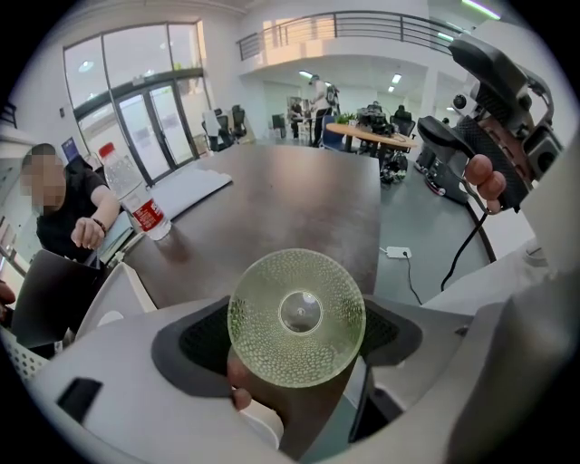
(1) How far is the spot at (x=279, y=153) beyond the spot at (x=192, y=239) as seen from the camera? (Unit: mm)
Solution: About 299 mm.
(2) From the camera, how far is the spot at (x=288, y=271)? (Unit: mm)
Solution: I'd say 100 mm.
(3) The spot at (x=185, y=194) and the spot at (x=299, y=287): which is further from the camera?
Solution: The more distant is the spot at (x=185, y=194).
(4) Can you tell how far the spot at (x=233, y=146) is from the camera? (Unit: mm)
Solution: The camera is 716 mm from the spot at (x=233, y=146).
